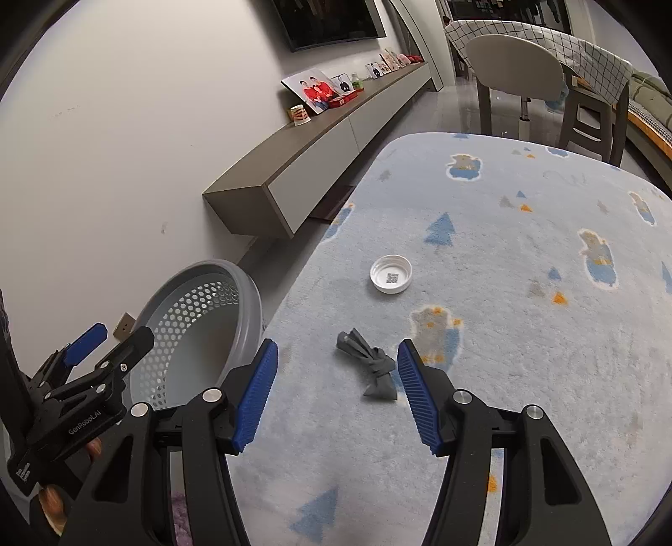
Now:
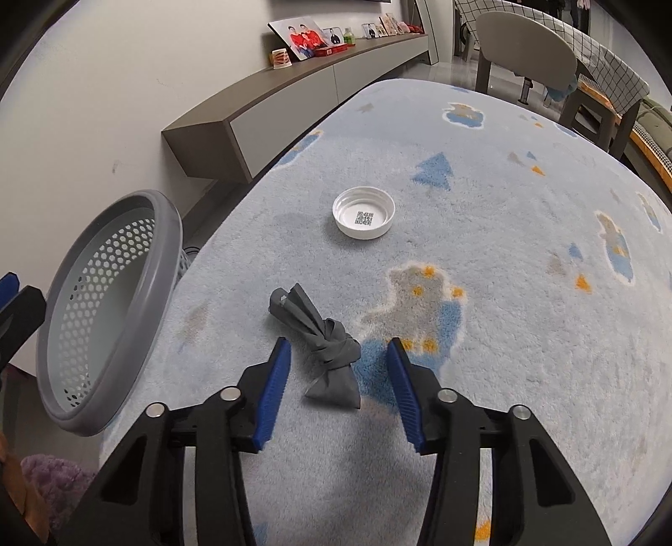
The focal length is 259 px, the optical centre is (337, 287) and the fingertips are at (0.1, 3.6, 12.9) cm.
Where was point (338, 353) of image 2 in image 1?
[381, 366]
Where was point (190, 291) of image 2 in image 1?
[276, 338]
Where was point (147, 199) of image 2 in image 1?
[221, 267]
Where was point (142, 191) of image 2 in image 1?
[214, 261]
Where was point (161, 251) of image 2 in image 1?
[249, 310]
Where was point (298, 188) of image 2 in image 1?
[343, 258]
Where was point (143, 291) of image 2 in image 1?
[241, 339]
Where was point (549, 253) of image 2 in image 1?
[530, 281]
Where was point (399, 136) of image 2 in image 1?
[413, 202]
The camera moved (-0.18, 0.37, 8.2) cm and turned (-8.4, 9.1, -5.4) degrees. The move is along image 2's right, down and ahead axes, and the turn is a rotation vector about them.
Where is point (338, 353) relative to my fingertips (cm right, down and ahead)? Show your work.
Same point in image 1: (381, 366)
Lens distortion: too large to triangulate
Depth by eye ≈ 11.0 cm
Right of the camera = (x - centre x) × depth / focal length = (338 - 337) × 11.0 / 259 = 0.0 cm
Down from the camera = (y - centre y) × depth / focal length = (353 - 287) × 11.0 / 259 = 2.8 cm
From the fingertips = (right, down, depth) - fingertips = (0.0, 2.8, 11.0) - (0.1, 3.6, 12.9) = (-0.1, -0.8, -1.9) cm
Between the fingers? maybe
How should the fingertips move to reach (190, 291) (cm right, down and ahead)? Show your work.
Same point in image 1: (276, 338)
Lens distortion: too large to triangulate
Depth by eye ≈ 15.7 cm
Right of the camera ≈ -10.1 cm
Down from the camera ≈ 0.3 cm
From the fingertips = (right, down, depth) - fingertips = (-10.1, 0.3, 15.7) - (0.1, 3.6, 12.9) = (-10.2, -3.3, 2.8) cm
Between the fingers? no
